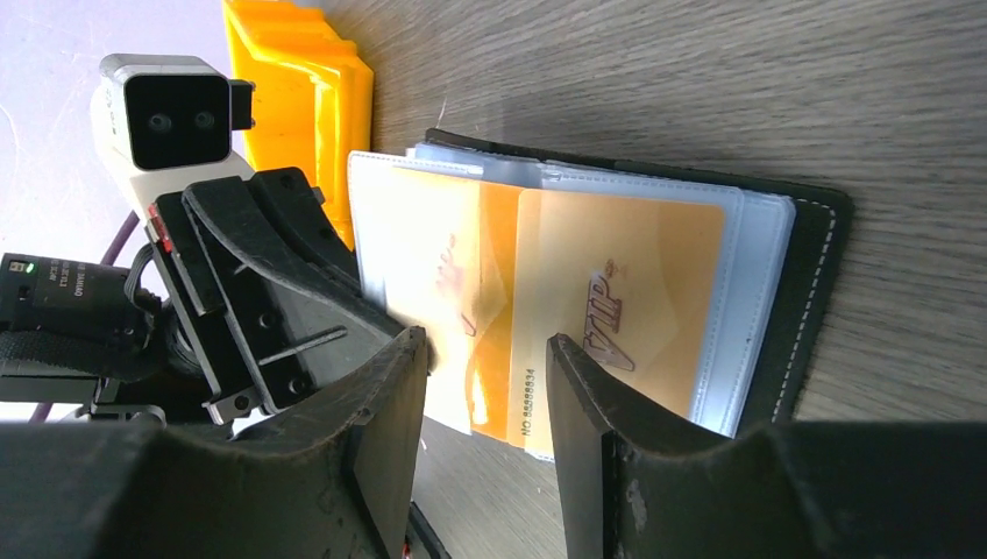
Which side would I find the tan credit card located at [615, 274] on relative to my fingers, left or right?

That's right.

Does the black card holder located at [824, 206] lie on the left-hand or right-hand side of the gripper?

That's right.

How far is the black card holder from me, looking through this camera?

The depth is 116 mm.

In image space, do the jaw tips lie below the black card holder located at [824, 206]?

Yes.

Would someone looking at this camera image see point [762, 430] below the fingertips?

Yes.

